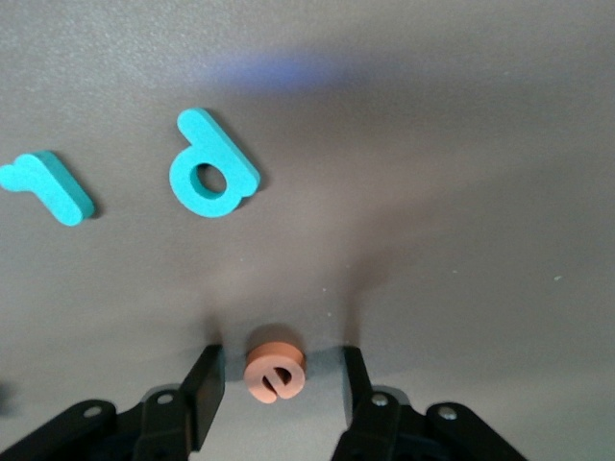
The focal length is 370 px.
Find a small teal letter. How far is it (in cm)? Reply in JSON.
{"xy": [212, 148], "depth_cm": 11.3}
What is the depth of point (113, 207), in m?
0.128
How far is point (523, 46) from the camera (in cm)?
10.9
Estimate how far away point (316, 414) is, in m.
0.169
